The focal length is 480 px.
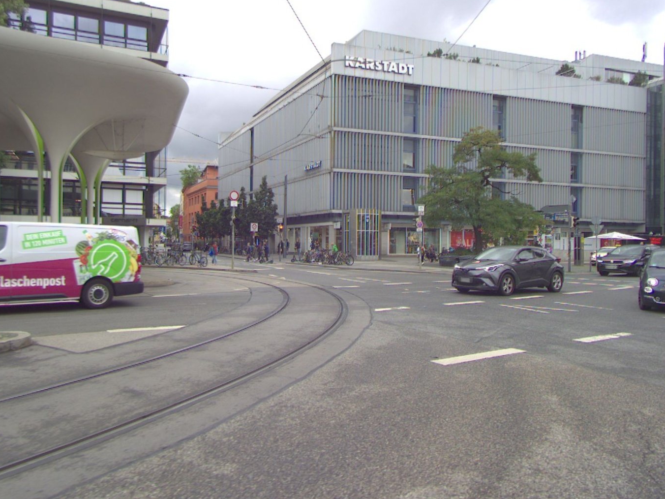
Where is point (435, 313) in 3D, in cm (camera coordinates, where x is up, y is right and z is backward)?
(-126, 208, -1031)

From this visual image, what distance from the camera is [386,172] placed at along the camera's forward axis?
167 ft

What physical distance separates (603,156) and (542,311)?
60549 millimetres

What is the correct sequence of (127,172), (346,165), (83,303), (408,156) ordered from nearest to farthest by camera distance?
(83,303) → (127,172) → (346,165) → (408,156)

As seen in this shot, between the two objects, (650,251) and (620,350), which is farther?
(650,251)

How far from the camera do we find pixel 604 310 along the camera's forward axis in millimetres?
11373

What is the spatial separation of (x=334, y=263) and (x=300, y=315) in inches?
912

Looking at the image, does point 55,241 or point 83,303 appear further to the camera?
point 83,303

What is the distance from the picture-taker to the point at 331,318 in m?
9.54

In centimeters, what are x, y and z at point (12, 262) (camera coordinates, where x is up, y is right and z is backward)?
(-25, -655, -930)

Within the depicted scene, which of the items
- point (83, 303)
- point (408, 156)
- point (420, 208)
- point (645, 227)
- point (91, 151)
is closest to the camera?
point (83, 303)

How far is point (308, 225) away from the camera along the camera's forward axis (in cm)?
5519

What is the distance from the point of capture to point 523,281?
643 inches

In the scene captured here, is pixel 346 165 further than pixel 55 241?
Yes

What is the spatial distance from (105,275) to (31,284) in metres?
1.48

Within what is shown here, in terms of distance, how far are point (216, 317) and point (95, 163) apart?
1586cm

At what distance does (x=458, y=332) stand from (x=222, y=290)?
26.9ft

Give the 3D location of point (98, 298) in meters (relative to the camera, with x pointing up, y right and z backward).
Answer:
(-1.16, -5.75, -11.38)

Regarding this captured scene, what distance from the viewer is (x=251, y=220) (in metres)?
49.6

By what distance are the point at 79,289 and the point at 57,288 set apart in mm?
471

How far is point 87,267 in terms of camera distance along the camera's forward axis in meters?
10.2

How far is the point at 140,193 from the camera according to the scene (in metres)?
42.1

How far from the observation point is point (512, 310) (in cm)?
1105
